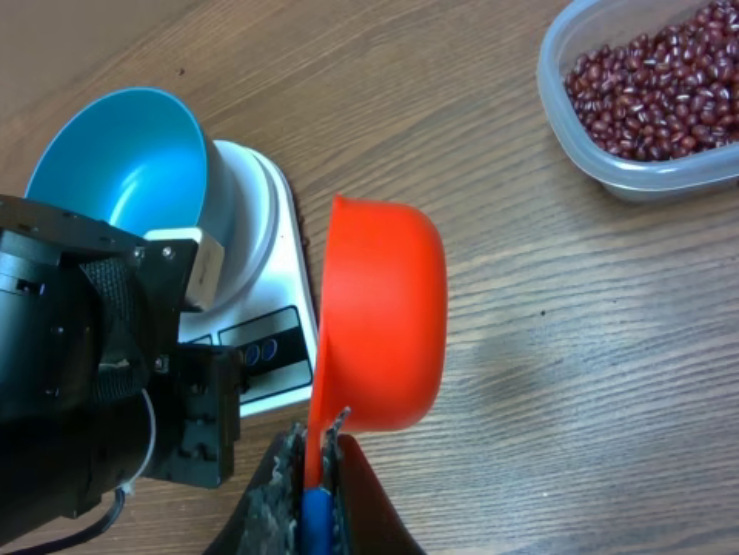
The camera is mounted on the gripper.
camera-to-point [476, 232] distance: 33 centimetres
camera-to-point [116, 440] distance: 20 centimetres
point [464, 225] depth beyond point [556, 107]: 8 centimetres
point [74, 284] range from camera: 15 centimetres
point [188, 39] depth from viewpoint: 50 centimetres
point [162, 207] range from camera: 38 centimetres
